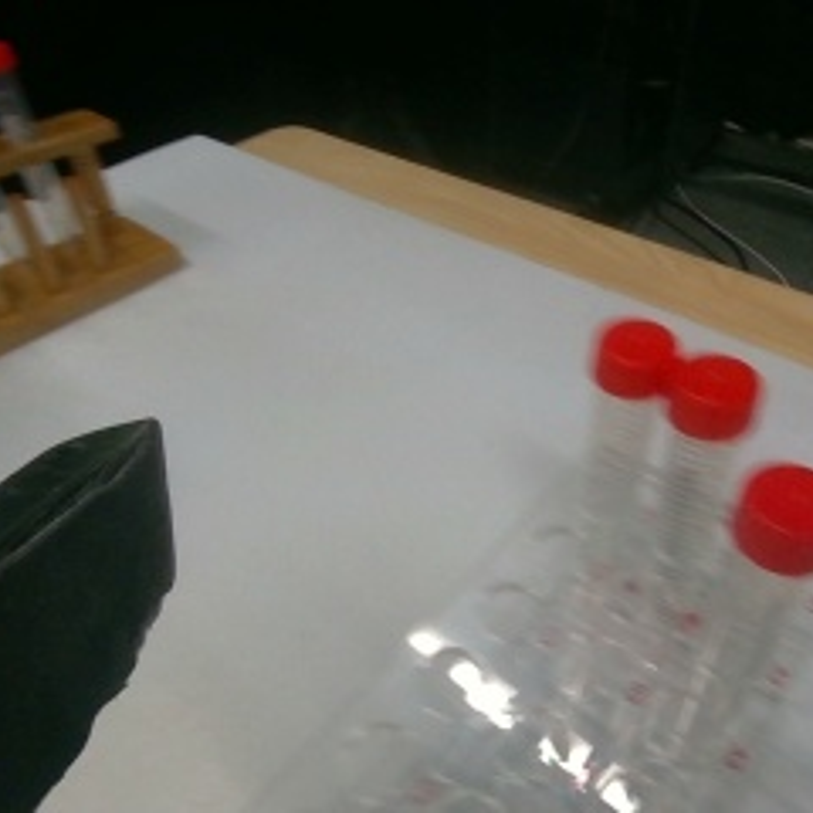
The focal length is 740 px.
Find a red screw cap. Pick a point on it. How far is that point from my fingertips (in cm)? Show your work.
Where the fingertips would meet: at (511, 448), depth ~ 11.2 cm
Red screw cap: at (790, 516), depth ~ 13.5 cm
Ahead = object depth - fingertip depth = 13.5 - 11.2 = 2.3 cm
Right of the fingertips ~ 5.3 cm
Down from the fingertips ~ 1.4 cm
Straight-line distance = sqrt(ahead**2 + right**2 + down**2) = sqrt(2.3**2 + 5.3**2 + 1.4**2) = 5.9 cm
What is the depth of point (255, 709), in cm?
24.3
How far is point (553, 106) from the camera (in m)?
1.489
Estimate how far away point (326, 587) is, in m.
0.279
